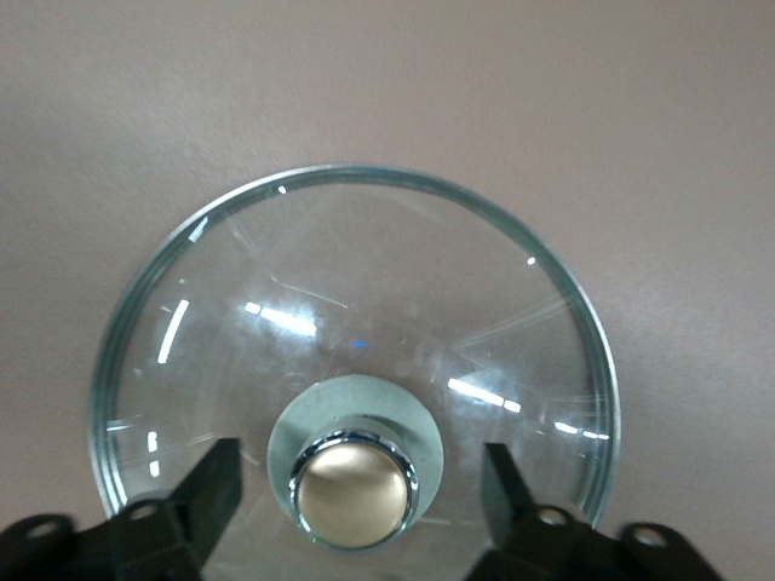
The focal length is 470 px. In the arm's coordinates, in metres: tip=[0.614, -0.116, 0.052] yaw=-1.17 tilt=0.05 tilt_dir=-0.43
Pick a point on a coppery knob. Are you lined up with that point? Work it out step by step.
Coppery knob: at (355, 489)
Spot straight below the gripper: (361, 473)
Error right in the picture ≈ -0.002 m
Error up in the picture ≈ -0.005 m
Picture right, in the arm's axes = (cos(yaw), sin(yaw)) = (cos(-1.17), sin(-1.17)) = (0.390, -0.921)
Picture up, in the arm's axes = (-sin(yaw), cos(yaw)) = (0.921, 0.390)
Move = error right × picture right + error up × picture up = -0.002 × (0.390, -0.921) + (-0.005) × (0.921, 0.390) = (-0.005, 0.000) m
Target = tip + move = (0.614, -0.116) + (-0.005, 0.000) = (0.609, -0.116) m
Length of the move = √((-0.005)² + 0.000²) = 0.005 m
Lined up (within 0.02 m)? 0.005 < 0.02, so yes
